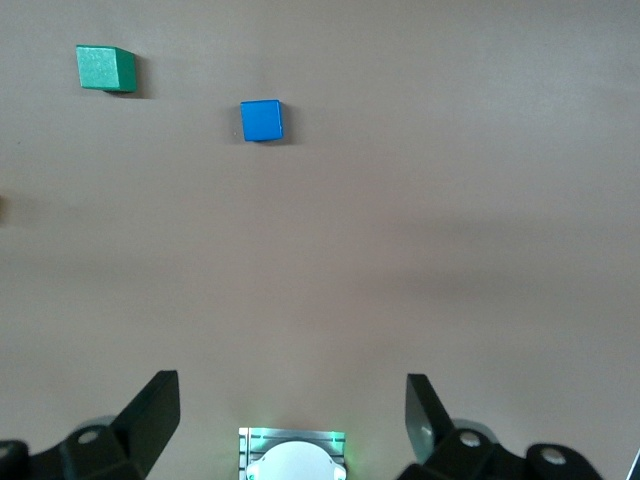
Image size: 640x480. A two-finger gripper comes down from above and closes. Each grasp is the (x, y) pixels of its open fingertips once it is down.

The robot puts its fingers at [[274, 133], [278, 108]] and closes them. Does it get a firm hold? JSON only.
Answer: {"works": false, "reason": "too_narrow"}

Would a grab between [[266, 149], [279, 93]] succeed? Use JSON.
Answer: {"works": true}

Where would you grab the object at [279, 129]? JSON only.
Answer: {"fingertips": [[237, 122], [290, 119]]}

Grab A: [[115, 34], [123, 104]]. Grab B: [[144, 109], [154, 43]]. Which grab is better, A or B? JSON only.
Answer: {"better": "A", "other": "misses"}

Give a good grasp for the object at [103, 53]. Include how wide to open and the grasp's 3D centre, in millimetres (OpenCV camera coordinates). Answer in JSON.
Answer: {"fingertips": [[112, 103], [114, 35]], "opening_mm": 84, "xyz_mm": [-274, -225, 503]}

